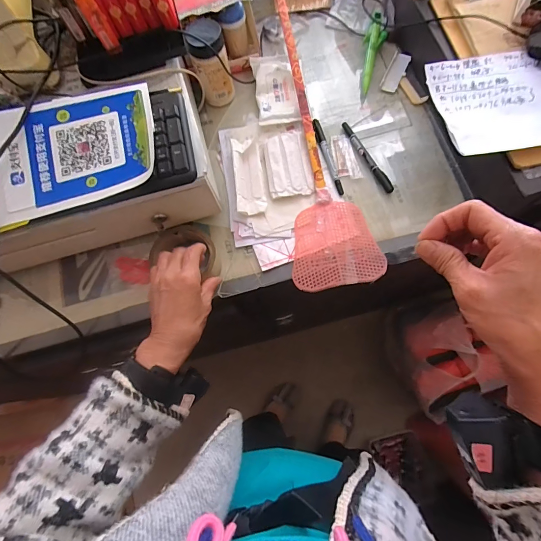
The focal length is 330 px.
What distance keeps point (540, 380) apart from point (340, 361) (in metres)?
1.049

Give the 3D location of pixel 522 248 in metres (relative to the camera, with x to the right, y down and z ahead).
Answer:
(0.159, -0.014, 0.211)

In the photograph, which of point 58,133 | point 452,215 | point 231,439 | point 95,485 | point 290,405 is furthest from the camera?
point 290,405

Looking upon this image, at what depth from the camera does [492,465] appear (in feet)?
0.752

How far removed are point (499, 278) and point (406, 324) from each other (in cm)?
83.2

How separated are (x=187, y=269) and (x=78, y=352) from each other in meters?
0.246

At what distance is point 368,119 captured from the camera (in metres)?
0.543

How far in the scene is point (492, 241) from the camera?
22.6 centimetres

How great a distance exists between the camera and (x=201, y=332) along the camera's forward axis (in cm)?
38.5

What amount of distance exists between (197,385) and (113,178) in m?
0.260

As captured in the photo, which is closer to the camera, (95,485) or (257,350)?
(95,485)

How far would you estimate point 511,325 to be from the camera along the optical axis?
21.2 centimetres

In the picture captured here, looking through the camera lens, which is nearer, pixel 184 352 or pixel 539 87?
pixel 184 352

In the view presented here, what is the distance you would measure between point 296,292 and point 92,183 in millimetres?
912

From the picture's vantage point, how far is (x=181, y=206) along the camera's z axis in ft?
1.490

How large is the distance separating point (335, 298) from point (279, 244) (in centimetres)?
78.8

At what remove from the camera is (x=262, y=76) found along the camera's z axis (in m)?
0.557

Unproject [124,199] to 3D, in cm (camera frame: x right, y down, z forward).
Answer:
(-17.7, -8.6, 40.6)

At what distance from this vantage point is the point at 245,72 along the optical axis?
0.582 meters

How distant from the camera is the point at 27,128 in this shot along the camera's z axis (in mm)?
407

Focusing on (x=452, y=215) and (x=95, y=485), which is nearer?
(x=452, y=215)

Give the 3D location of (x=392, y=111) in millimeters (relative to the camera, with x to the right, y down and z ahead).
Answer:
(199, -260, 545)

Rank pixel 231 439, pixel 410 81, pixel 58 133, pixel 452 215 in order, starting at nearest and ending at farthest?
pixel 452 215 < pixel 231 439 < pixel 58 133 < pixel 410 81
